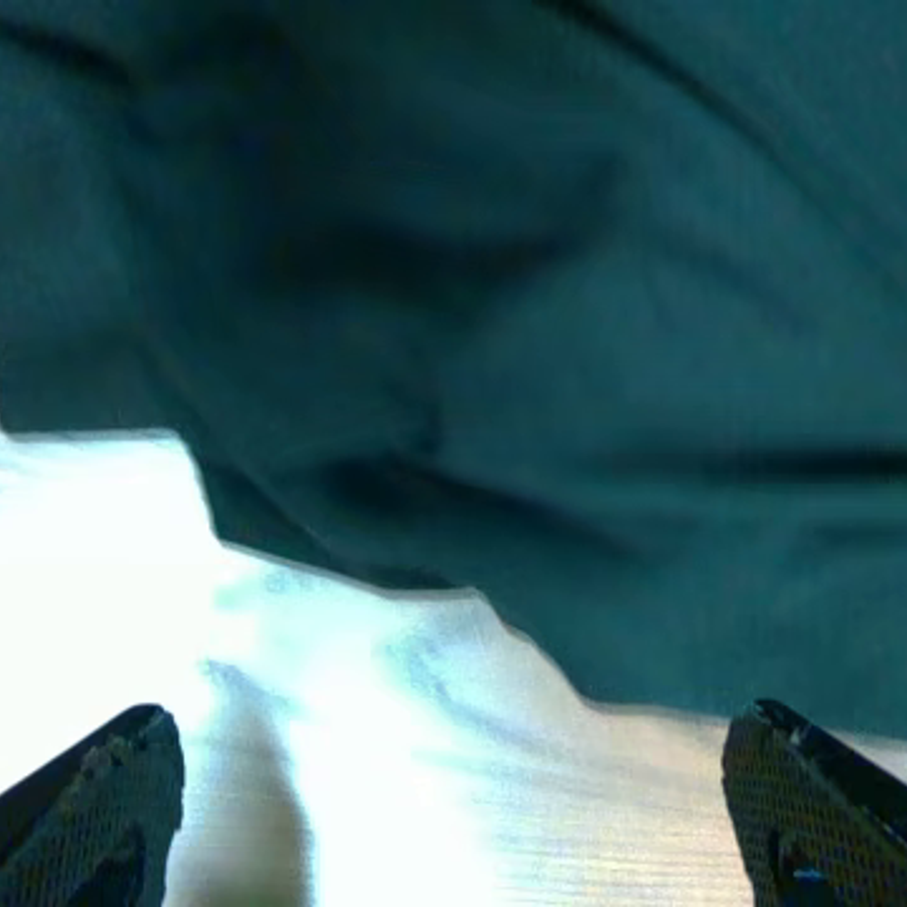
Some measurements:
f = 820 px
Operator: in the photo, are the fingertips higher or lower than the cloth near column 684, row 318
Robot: Lower.
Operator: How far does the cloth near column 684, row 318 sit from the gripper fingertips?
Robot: About 9.7 inches.
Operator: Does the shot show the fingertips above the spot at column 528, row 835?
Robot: Yes.
